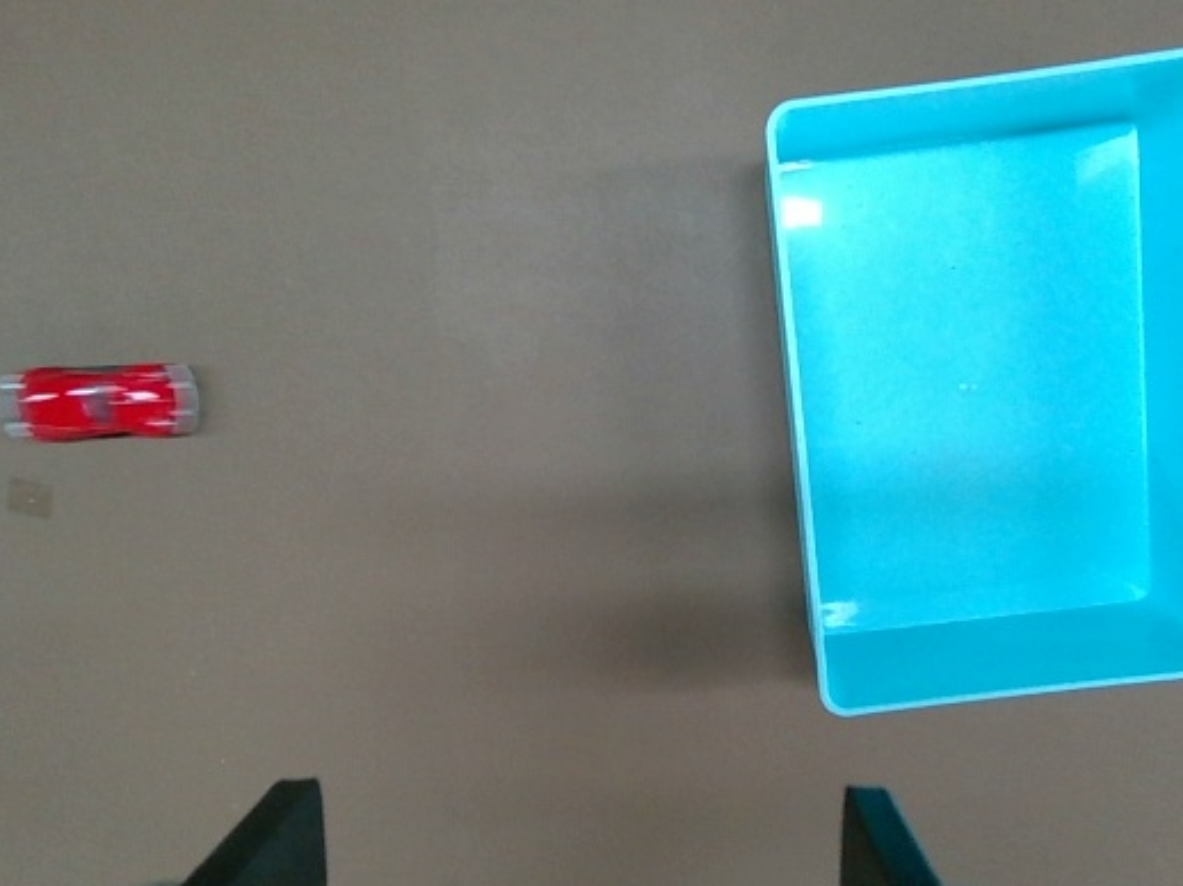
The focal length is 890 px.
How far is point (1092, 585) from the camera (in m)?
0.565
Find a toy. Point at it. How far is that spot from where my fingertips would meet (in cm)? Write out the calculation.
Where the fingertips would meet: pixel (591, 809), depth ≈ 16.4 cm
Toy: pixel (103, 403), depth ≈ 52.3 cm
Forward = object depth − fingertip depth = 52.3 − 16.4 = 35.9 cm
Right of the fingertips ≈ -31.5 cm
Down from the fingertips ≈ -11.0 cm
Distance = √(forward² + right² + down²) = √(35.9² + (-31.5)² + (-11.0)²) = 49.0 cm
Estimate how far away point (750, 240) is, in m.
0.534
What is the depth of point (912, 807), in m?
0.596
